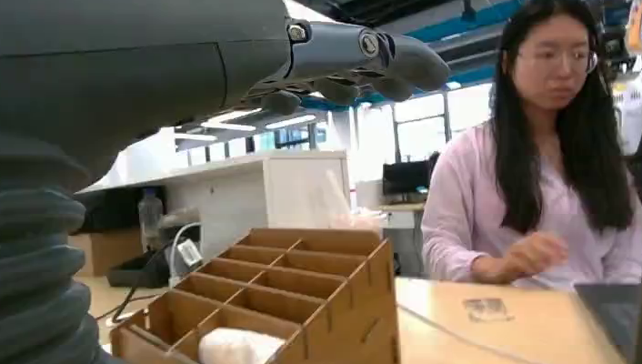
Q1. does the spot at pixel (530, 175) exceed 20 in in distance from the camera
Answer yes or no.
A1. Yes

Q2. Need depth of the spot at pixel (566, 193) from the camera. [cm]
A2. About 69 cm

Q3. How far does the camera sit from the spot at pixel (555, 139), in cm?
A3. About 72 cm

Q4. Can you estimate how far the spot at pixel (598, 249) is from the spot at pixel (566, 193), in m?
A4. About 0.11 m

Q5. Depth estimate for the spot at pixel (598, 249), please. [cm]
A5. About 67 cm

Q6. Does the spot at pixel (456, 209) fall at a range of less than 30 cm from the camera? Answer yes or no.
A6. No

